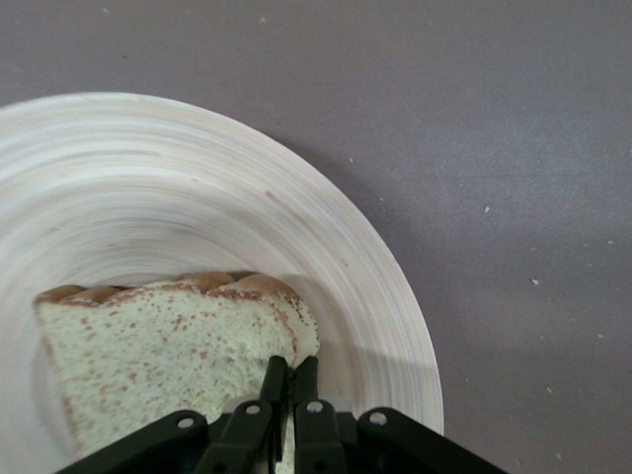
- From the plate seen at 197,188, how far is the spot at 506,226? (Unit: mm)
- About 149 millimetres.
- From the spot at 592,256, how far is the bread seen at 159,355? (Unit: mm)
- About 210 millimetres.
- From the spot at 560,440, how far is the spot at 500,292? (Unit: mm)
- About 86 millimetres.
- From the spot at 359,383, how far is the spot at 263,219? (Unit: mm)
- About 85 millimetres.
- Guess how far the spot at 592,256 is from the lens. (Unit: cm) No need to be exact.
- About 19 centimetres.
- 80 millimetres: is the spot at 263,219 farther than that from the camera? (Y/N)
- Y.
